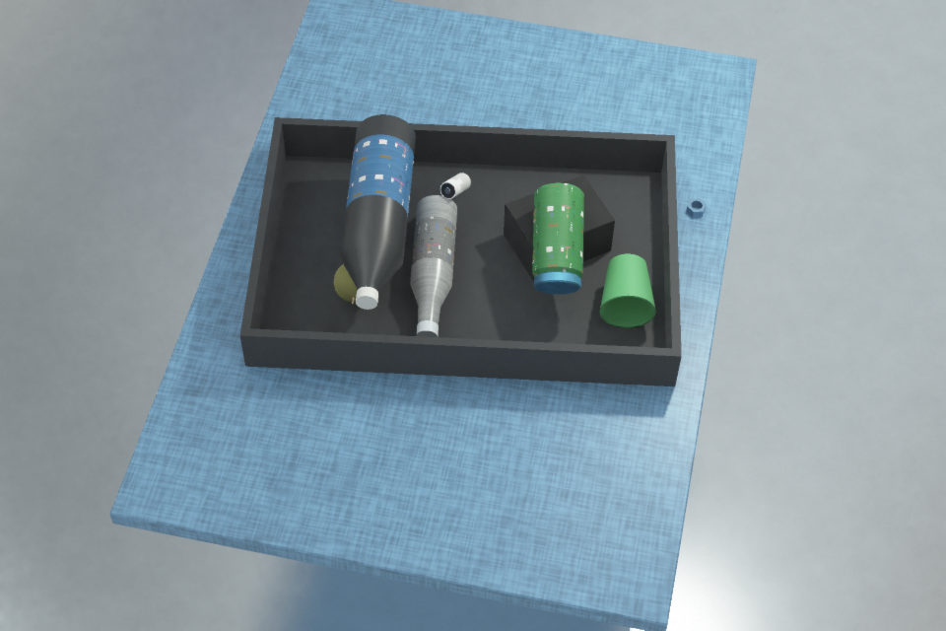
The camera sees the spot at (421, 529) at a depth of 2.15 m.
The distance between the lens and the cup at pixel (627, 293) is 2.28 m.
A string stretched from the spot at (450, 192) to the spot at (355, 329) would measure 0.25 m.
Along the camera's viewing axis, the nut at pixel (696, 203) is 2.47 m out.
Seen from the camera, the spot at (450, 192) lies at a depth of 2.39 m.
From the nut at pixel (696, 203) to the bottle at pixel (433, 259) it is 0.42 m.
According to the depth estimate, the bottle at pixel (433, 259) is 2.33 m from the camera.
